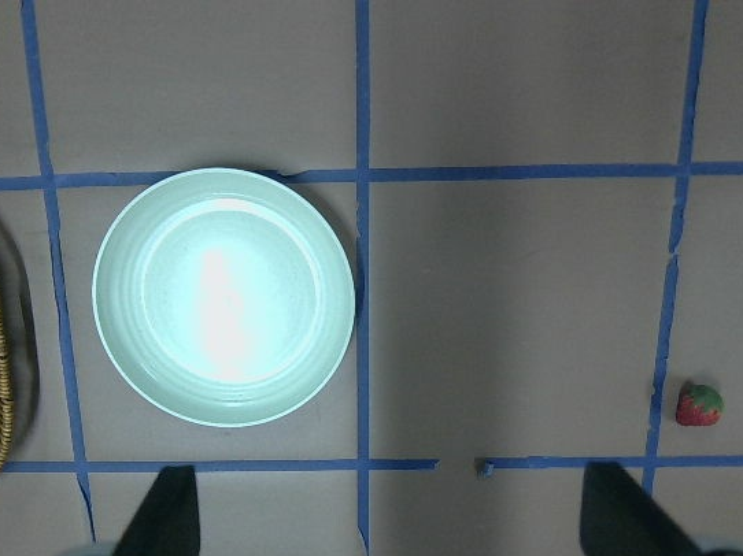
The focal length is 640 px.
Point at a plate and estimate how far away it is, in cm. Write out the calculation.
Location: (224, 297)
Opposite edges: (92, 297), (354, 297)
Size in the image = 354 - 92 = 262 px
Actual size ~ 19.5 cm
Depth = focal length * actual size / size in the image = 640 * 19.5 / 262 = 47.6 cm
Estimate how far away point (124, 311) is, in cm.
49.2
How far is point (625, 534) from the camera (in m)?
0.122
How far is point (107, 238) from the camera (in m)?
0.469
